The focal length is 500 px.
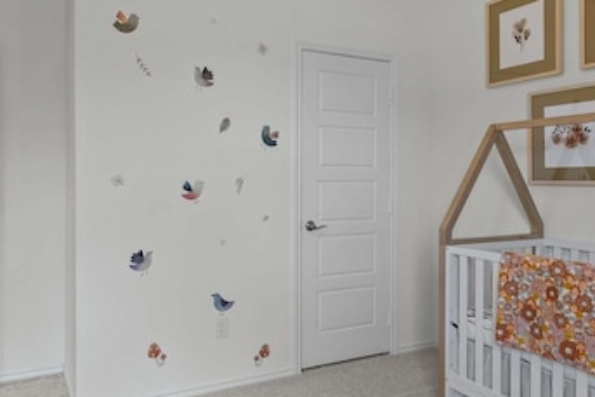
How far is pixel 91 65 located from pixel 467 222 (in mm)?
2422

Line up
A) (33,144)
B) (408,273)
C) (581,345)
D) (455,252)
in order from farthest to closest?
1. (408,273)
2. (33,144)
3. (455,252)
4. (581,345)

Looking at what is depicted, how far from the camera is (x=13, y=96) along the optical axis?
9.06 ft

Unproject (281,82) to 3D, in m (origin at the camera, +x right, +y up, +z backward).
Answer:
(-0.10, 0.68, -2.89)

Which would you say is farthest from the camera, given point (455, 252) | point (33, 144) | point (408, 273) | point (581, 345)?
point (408, 273)

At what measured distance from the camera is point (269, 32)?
2.84 m

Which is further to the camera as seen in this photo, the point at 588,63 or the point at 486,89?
the point at 486,89

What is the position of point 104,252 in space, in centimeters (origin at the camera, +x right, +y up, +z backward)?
(-96, -26, -244)

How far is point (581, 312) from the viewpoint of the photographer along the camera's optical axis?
186 cm

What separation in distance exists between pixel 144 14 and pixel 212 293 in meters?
1.52

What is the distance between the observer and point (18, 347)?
2.84 m

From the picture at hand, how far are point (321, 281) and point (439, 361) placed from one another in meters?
0.86

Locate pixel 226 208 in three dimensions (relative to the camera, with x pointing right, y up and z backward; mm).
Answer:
(-401, -54, -2756)

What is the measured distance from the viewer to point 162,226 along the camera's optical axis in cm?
258

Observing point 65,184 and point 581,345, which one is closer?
point 581,345

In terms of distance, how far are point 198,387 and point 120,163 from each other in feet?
4.15

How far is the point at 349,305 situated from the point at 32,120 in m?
2.23

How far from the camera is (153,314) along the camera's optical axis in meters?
2.58

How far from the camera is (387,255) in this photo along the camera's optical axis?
336 centimetres

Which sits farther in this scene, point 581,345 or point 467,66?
point 467,66

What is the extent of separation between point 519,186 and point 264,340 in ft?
5.36

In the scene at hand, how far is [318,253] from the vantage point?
3.10 meters

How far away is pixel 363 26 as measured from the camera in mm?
3170
